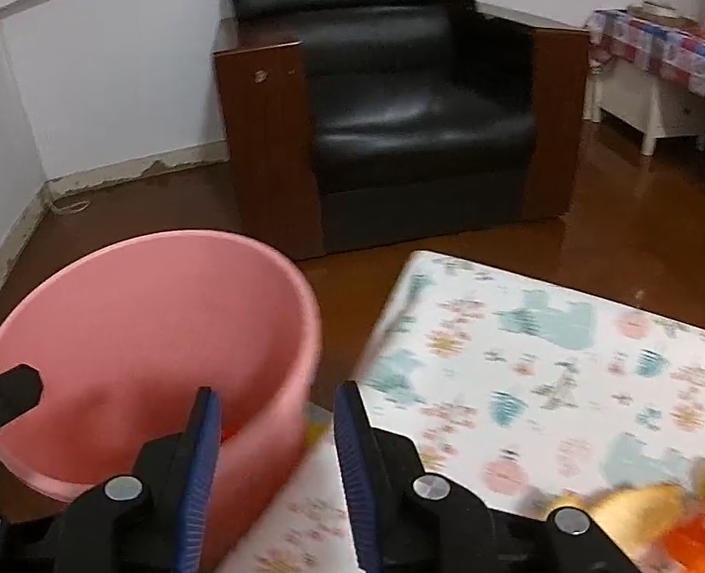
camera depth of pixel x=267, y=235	1111 millimetres
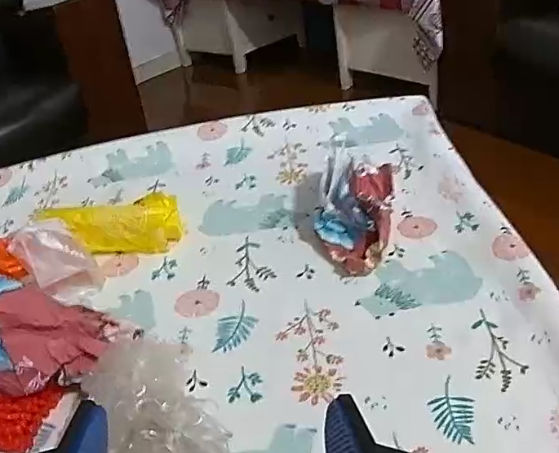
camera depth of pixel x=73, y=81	1178 millimetres
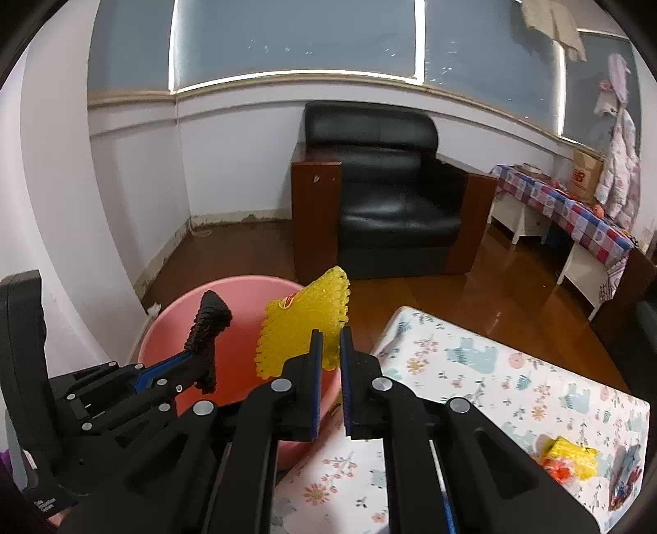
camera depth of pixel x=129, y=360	644 millimetres
